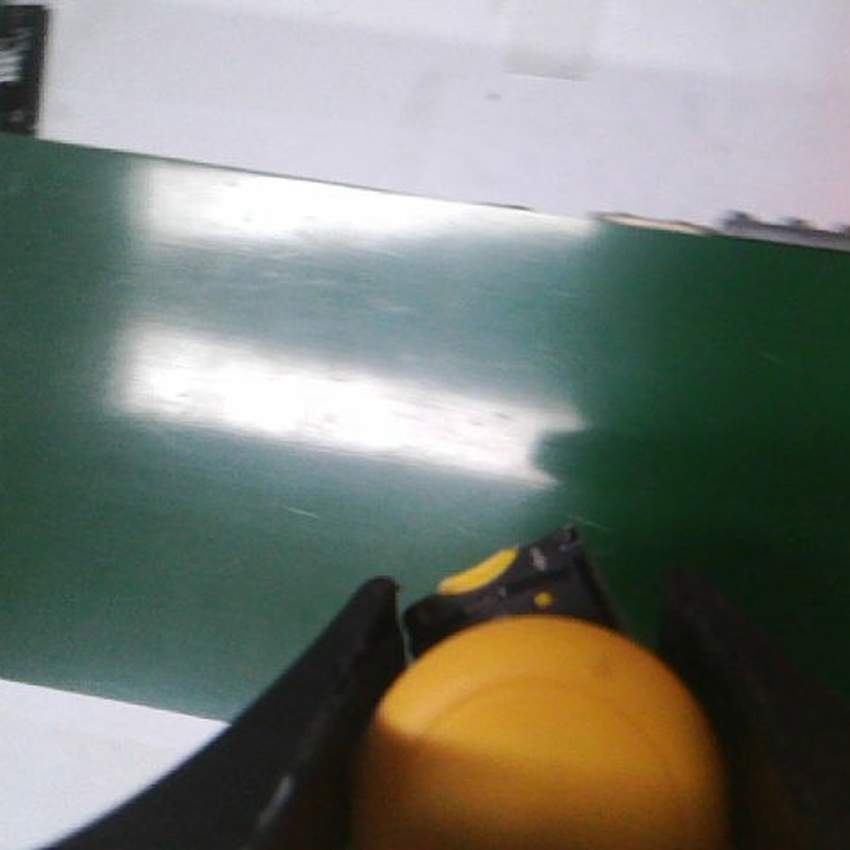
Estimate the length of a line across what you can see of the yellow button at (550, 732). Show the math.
Actual size ≈ 3.3 cm
Edges: (370, 732), (709, 732)
Apparent size = 709 - 370 = 339 px
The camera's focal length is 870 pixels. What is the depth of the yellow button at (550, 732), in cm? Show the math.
Depth = focal length · actual size / apparent size = 870 · 3.3 / 339 = 8.5 cm
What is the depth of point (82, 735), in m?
0.308
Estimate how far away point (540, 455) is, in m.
0.228
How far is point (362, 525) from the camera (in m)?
0.232
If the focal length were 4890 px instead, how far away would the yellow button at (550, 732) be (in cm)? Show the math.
Depth = focal length · actual size / apparent size = 4890 · 3.3 / 339 = 47.6 cm
